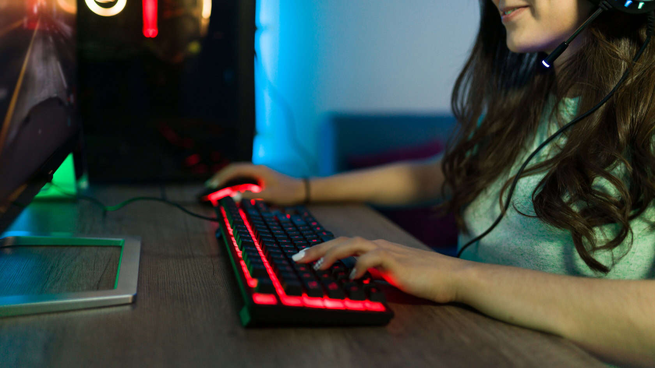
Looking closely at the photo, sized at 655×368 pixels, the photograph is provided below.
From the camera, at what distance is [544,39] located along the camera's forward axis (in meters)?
0.74

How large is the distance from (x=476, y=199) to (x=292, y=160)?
39.1 inches

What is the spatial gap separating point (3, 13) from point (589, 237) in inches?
27.9

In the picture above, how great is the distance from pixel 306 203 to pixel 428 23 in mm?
1076

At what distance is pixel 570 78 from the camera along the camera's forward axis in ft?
2.51

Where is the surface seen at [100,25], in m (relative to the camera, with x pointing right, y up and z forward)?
(-0.46, 0.32, 1.01)

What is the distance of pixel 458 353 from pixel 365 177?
0.64m

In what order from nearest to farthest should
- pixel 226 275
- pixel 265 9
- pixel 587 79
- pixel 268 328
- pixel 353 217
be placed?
1. pixel 268 328
2. pixel 226 275
3. pixel 587 79
4. pixel 353 217
5. pixel 265 9

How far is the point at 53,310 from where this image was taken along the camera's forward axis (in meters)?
0.48

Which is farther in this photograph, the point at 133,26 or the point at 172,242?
the point at 133,26

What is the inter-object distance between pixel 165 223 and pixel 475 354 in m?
0.56

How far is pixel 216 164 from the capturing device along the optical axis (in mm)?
1144

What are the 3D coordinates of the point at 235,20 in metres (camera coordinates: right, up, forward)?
(-0.20, 0.35, 1.07)

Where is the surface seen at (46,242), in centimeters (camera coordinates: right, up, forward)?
(-39, -8, 68)

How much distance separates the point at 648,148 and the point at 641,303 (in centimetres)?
25

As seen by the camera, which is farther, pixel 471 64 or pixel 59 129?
pixel 471 64

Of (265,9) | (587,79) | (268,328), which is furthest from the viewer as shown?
(265,9)

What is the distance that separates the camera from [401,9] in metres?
1.74

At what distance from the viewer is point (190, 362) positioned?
15.9 inches

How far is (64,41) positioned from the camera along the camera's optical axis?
836 millimetres

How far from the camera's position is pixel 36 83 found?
628mm

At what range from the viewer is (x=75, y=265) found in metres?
0.61

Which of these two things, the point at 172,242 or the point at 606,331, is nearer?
the point at 606,331
